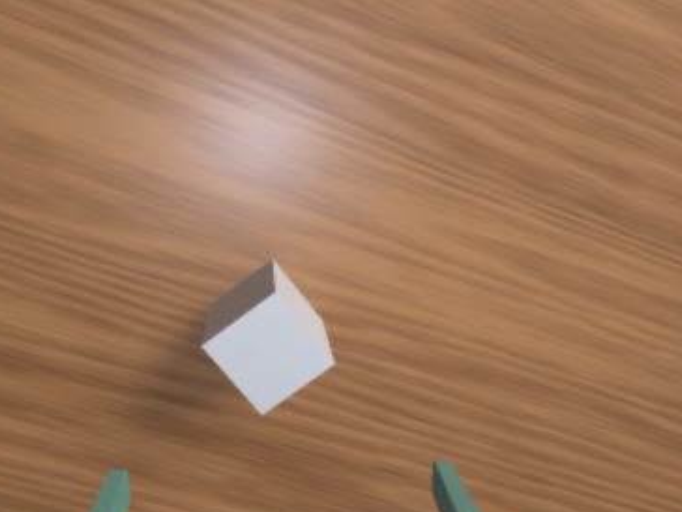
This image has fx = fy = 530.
Gripper needs to face the block at 266,338. What's the shift across and up/down? (in mm)
4 mm left and 5 mm up, then it's aligned.
Where does the spot at pixel 285,297 sit relative to the end effector, in its frame, along all three axes? (in mm)
3 mm right, 18 mm up and 70 mm forward.
What's the end-effector-frame vertical offset between the gripper's line and the spot at pixel 276,149? (in mm)
You need 68 mm up.
What's the remaining forward stroke to the block at 266,338? (in mm)
Around 62 mm to go.
